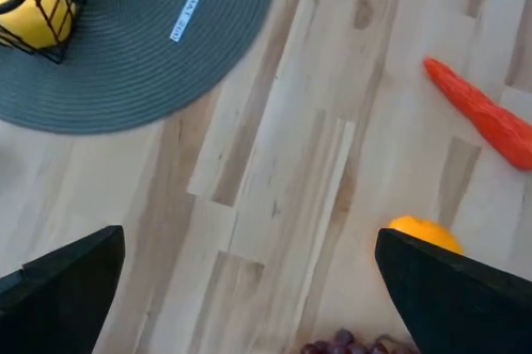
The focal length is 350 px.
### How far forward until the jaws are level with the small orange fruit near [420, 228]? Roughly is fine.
15 cm more.

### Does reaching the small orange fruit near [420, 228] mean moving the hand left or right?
The small orange fruit near [420, 228]? right.

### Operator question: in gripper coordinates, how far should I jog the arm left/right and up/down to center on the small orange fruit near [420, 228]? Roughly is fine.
You'd move 14 cm right and 7 cm down.

